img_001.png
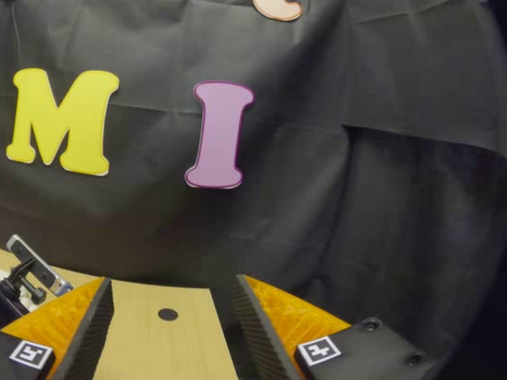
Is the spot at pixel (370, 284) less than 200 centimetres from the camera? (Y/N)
Y.
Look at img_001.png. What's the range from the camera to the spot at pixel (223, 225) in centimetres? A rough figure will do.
~86 centimetres.
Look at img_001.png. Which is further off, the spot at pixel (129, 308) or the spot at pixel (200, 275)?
The spot at pixel (200, 275).
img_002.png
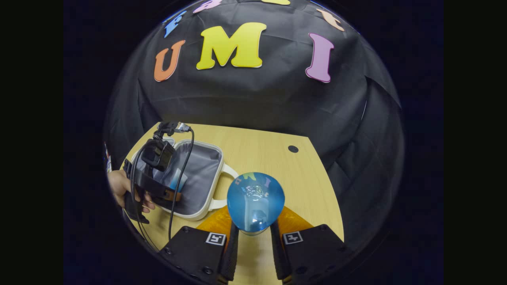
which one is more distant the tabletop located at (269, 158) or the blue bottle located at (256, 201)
The tabletop.
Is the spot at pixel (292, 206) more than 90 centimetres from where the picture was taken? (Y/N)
N.
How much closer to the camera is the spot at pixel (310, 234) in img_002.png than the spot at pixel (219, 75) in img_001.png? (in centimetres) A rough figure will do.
69 centimetres.
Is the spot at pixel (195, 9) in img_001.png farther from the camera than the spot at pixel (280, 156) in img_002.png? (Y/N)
Y.
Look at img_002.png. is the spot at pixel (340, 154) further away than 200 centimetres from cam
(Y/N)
N.
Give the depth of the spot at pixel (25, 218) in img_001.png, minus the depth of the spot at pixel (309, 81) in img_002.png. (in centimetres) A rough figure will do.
17 centimetres.
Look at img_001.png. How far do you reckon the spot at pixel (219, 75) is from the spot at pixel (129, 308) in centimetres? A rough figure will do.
~77 centimetres.
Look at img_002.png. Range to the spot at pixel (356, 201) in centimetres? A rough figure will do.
~71 centimetres.
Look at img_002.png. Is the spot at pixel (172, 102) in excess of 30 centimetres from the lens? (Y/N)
Y.
